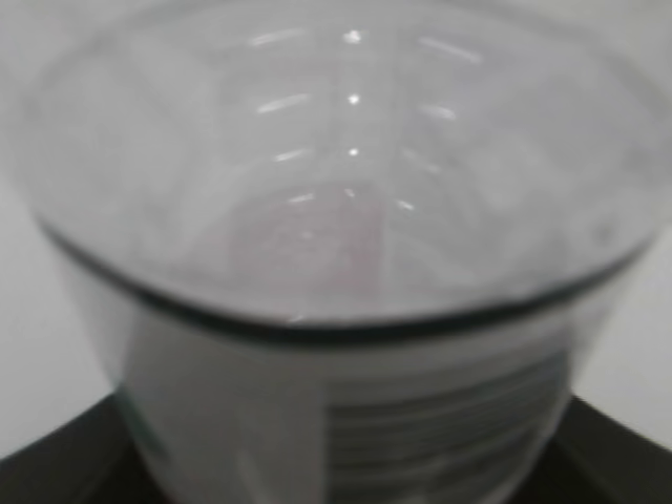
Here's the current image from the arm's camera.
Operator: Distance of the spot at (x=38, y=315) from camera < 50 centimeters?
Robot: yes
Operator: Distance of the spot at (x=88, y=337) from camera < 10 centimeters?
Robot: no
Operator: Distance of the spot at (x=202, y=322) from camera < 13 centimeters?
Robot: no
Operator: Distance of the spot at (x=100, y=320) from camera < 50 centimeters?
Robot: yes
